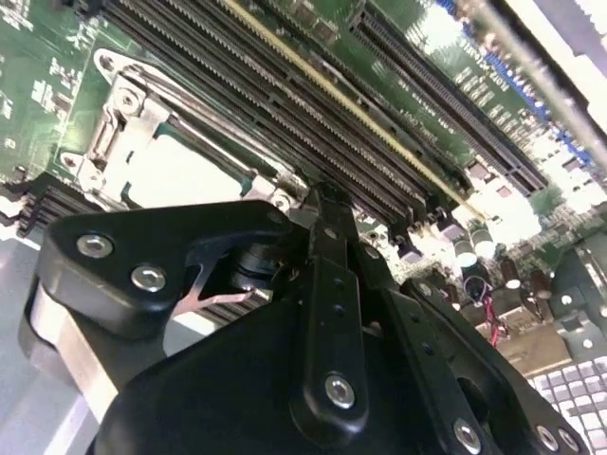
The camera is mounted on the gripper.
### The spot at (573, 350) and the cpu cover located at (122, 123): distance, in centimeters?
Looks like 20.6 centimeters.

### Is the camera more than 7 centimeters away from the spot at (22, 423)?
Yes.

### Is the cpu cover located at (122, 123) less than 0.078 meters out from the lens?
No.

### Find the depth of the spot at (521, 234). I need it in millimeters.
I'd say 159 millimeters.

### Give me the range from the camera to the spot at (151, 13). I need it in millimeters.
The spot at (151, 13) sits about 118 millimeters away.

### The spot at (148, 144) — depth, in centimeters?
It's about 14.7 centimeters away.

